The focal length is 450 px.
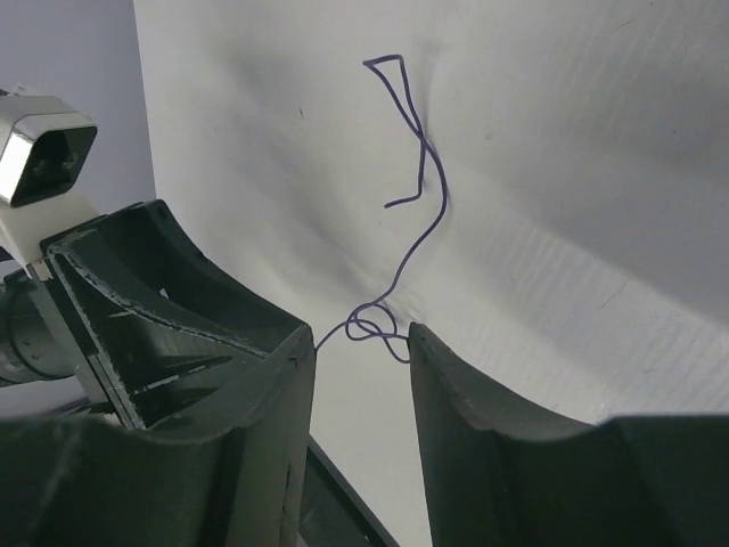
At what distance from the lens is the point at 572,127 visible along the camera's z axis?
156 millimetres

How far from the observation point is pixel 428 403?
0.107 metres

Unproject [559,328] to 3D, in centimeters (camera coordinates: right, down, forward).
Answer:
(8.0, 2.0, 18.3)

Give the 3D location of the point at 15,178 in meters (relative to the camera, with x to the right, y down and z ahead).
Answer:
(-0.147, -0.043, 0.185)

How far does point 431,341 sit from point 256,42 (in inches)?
9.97

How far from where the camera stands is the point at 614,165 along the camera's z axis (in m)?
0.149

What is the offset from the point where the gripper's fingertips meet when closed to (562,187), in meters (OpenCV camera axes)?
(0.075, -0.052, 0.016)

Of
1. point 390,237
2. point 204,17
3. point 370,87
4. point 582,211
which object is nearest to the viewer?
point 582,211

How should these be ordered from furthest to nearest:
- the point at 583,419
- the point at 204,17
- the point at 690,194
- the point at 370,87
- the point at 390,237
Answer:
the point at 204,17
the point at 390,237
the point at 370,87
the point at 583,419
the point at 690,194

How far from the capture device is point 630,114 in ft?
0.465

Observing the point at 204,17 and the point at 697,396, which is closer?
the point at 697,396

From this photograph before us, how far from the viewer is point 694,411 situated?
0.501ft

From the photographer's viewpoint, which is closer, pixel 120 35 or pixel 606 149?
pixel 606 149

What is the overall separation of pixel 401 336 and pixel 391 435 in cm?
8.2

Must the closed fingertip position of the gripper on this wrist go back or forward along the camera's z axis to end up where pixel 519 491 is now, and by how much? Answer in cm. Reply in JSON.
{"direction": "back", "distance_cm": 9.7}

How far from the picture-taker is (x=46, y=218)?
20.3cm

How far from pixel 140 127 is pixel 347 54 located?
44.8 cm

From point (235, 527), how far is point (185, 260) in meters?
0.201

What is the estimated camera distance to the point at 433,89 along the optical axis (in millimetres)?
195

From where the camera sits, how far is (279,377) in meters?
0.096

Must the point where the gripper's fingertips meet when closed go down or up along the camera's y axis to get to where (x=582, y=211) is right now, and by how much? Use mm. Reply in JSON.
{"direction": "up", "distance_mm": 43}

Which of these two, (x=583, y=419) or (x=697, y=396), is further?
(x=583, y=419)

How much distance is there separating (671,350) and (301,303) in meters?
0.246

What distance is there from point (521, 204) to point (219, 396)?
140 millimetres

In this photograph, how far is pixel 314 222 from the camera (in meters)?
0.296

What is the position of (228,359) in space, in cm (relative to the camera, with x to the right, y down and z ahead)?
(-6.4, 3.7, 20.6)

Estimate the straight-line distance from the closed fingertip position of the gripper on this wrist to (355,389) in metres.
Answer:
0.179
